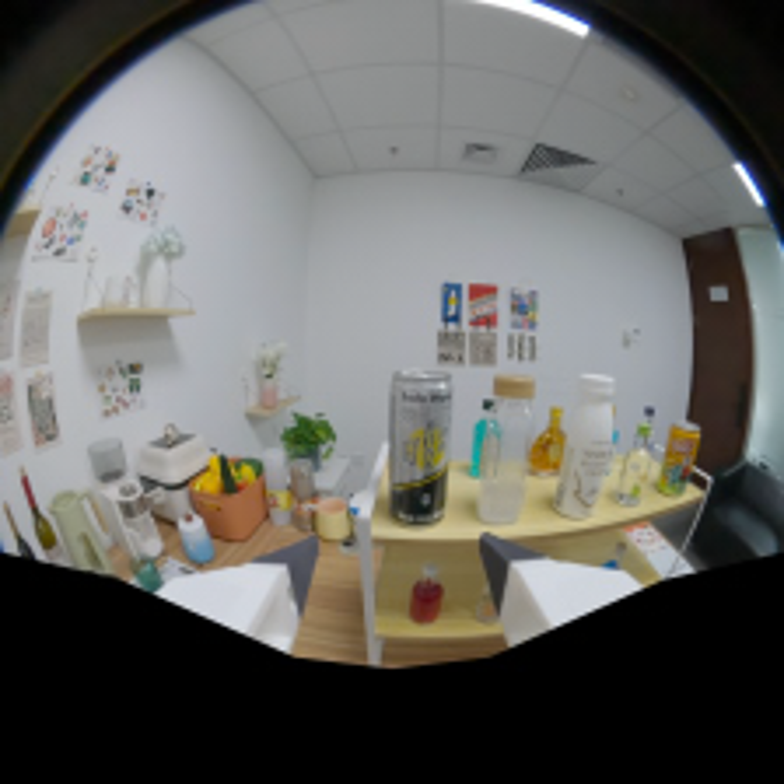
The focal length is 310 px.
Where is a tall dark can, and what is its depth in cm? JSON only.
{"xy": [421, 446], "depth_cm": 25.1}
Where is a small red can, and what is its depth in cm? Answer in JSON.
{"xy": [428, 600], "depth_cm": 30.2}
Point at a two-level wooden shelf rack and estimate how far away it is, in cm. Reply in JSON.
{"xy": [526, 523], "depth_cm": 26.6}
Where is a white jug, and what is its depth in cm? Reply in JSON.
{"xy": [593, 446], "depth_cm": 24.3}
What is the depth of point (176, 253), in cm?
62.8
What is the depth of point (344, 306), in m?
2.041
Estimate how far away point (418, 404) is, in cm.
24.5
